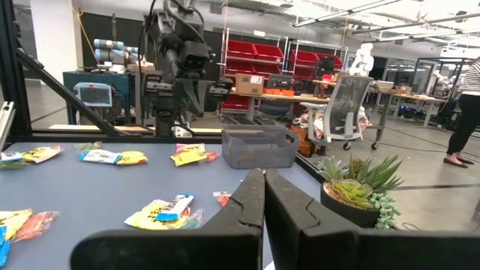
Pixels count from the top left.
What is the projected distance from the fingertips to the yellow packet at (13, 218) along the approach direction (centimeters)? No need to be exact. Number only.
18
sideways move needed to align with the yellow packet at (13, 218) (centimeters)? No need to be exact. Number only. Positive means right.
-33
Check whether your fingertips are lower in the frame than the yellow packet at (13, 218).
no
